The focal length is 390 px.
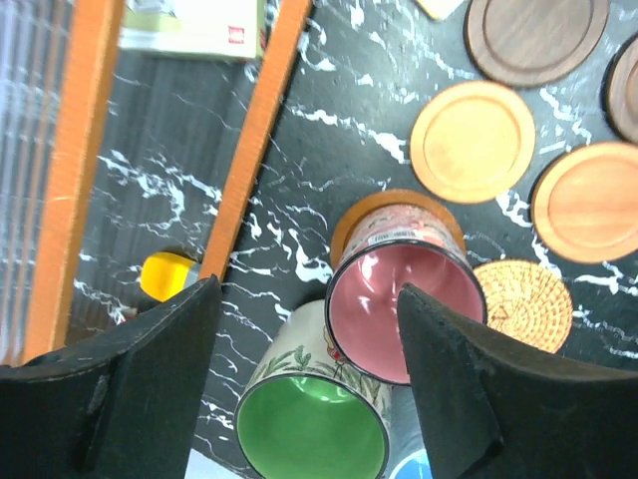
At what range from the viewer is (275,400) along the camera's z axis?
0.313 metres

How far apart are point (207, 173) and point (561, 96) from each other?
0.933 ft

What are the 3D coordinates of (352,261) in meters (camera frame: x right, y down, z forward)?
(0.022, 0.011, 0.210)

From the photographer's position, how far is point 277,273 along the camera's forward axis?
0.358 metres

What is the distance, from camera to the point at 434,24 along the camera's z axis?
28.3cm

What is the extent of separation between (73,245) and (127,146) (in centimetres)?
17.9

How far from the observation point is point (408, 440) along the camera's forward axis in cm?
28.6

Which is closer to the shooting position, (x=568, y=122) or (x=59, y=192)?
(x=59, y=192)

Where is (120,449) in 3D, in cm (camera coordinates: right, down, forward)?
(-3.8, 4.1, 7.6)

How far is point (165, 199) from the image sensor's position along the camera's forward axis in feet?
1.184

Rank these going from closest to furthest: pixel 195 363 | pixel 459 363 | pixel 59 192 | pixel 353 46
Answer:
pixel 459 363 < pixel 195 363 < pixel 59 192 < pixel 353 46

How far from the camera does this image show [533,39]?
0.880ft

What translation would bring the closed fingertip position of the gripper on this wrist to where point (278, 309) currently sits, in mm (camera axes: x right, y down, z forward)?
(-29, 45, 218)

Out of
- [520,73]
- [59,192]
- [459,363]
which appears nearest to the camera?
[459,363]

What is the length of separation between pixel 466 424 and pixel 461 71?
0.898 ft

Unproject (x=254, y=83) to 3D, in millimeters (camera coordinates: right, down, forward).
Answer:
(-47, -130, 318)

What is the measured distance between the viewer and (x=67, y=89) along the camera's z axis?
0.598 ft

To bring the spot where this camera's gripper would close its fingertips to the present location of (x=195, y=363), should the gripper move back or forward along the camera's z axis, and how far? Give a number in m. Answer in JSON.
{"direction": "back", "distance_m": 0.026}

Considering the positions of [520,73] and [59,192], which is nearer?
[59,192]

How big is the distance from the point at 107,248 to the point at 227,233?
145mm

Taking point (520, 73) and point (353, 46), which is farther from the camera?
point (353, 46)

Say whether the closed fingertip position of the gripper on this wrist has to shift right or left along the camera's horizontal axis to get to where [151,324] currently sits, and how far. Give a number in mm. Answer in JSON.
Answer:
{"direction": "left", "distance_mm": 39}

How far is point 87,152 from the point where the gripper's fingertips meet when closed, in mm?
131

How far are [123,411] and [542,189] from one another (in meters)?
0.308

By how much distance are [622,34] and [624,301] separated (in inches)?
7.73

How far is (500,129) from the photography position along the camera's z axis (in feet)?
0.940

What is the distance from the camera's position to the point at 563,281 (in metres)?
0.311
